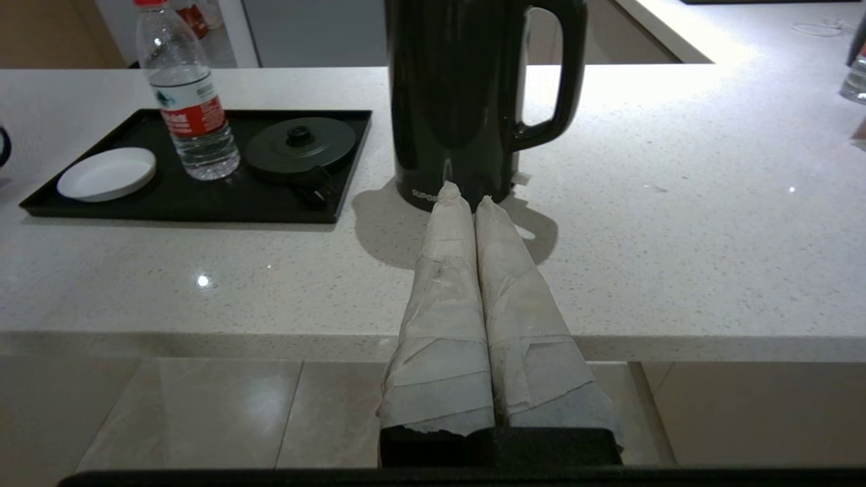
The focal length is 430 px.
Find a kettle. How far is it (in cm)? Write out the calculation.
Location: (453, 101)
Edges: (390, 105), (578, 105)
Apparent span = 578 - 390 = 188 px
True span ≈ 17.4 cm
Distance from the camera = focal length × true span / apparent span = 430 × 17.4 / 188 = 39.8 cm
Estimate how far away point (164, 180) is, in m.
0.521
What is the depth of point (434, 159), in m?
0.425
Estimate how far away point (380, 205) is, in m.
0.481
